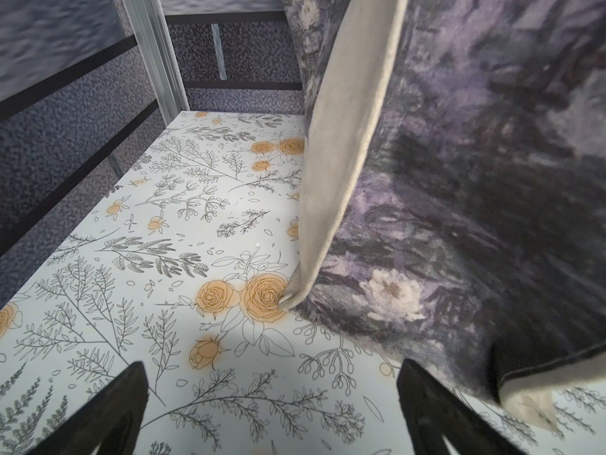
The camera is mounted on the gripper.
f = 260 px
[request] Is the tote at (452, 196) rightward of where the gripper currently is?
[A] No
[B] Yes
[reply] [B]
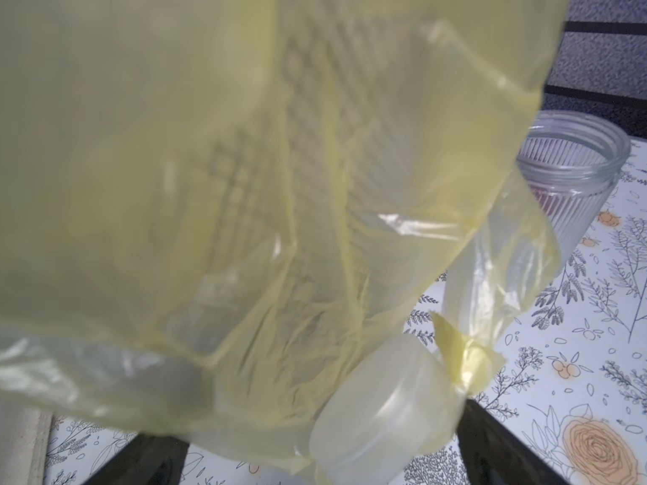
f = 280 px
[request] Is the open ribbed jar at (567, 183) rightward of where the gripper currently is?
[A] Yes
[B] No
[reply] [A]
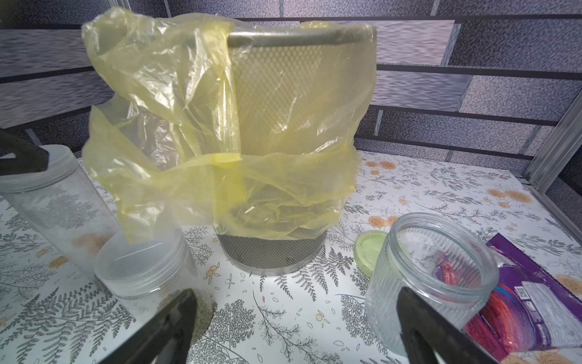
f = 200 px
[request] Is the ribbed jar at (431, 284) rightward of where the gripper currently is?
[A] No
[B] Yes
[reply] [B]
